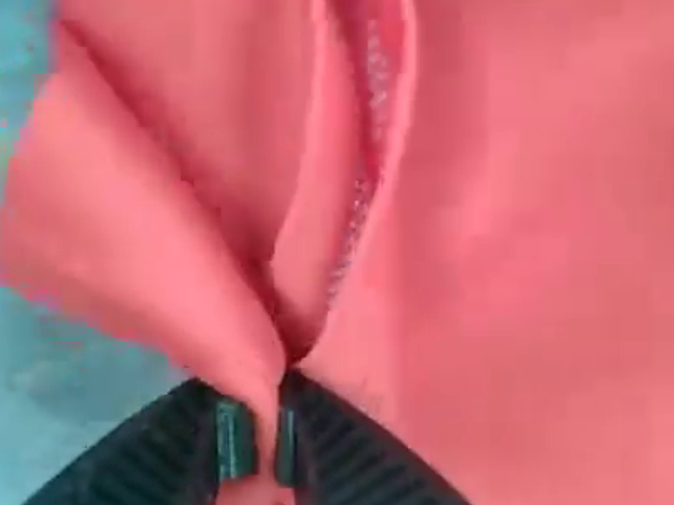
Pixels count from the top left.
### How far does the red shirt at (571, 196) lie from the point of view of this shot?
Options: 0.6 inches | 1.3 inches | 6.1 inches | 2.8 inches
6.1 inches

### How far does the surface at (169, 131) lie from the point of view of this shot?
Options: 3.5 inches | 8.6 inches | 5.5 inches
5.5 inches

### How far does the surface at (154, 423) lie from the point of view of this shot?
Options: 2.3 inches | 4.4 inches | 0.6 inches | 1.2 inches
4.4 inches

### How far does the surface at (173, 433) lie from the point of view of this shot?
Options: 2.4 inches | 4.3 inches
4.3 inches

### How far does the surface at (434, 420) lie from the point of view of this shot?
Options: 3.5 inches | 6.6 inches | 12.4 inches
6.6 inches

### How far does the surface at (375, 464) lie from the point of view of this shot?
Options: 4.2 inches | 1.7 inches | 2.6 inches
4.2 inches

